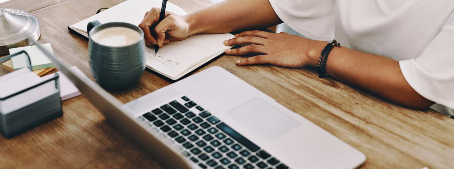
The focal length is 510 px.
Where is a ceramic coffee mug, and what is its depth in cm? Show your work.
Pixel: (115, 53)
Edge pixels: (107, 22), (124, 88)
Size in the image = √((124 - 107)² + (88 - 22)²) = 68 px
True size ≈ 10.4 cm
Depth = focal length · true size / size in the image = 510 · 10.4 / 68 = 78.0 cm
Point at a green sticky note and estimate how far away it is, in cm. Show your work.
Pixel: (33, 56)
Edge pixels: (11, 58), (53, 54)
Size in the image = √((53 - 11)² + (58 - 54)²) = 42 px
True size ≈ 7.0 cm
Depth = focal length · true size / size in the image = 510 · 7.0 / 42 = 85.0 cm
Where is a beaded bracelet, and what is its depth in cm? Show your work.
Pixel: (325, 58)
Edge pixels: (319, 77), (333, 39)
Size in the image = √((333 - 319)² + (77 - 39)²) = 40 px
True size ≈ 7.3 cm
Depth = focal length · true size / size in the image = 510 · 7.3 / 40 = 93.1 cm
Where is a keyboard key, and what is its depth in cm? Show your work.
Pixel: (238, 137)
Edge pixels: (217, 124), (257, 150)
Size in the image = √((257 - 217)² + (150 - 124)²) = 48 px
True size ≈ 6.8 cm
Depth = focal length · true size / size in the image = 510 · 6.8 / 48 = 72.2 cm
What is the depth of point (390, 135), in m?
0.78
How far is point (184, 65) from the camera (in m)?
0.89
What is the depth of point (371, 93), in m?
0.88
